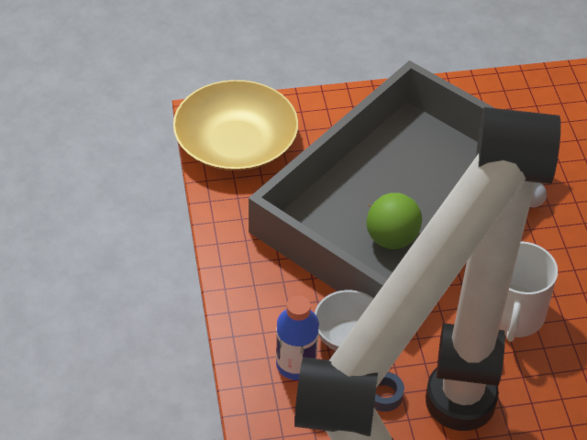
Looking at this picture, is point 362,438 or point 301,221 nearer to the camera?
point 362,438

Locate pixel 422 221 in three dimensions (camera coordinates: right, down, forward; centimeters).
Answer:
(18.9, 0.2, 193.0)

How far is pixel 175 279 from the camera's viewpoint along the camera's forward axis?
110.31 inches

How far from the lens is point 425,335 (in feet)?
5.906

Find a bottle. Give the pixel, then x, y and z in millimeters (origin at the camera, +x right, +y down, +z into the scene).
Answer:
(295, 336), at (3, 149, 1678)

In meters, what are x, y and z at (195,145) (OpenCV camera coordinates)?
(-0.149, -0.114, 2.010)

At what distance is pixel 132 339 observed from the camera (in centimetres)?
269.7

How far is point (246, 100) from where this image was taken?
2067mm

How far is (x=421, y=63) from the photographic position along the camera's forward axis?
10.690 feet

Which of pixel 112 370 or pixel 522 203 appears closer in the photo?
pixel 522 203

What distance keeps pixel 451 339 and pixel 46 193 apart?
1.543 metres

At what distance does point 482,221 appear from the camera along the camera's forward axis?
4.300ft

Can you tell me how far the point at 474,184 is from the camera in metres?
1.312

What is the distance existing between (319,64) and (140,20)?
47.7cm

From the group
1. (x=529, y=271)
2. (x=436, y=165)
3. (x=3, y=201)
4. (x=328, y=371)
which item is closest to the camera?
(x=328, y=371)

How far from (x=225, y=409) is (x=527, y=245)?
18.26 inches

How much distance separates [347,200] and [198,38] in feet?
4.758

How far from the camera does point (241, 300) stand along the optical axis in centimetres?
183.2
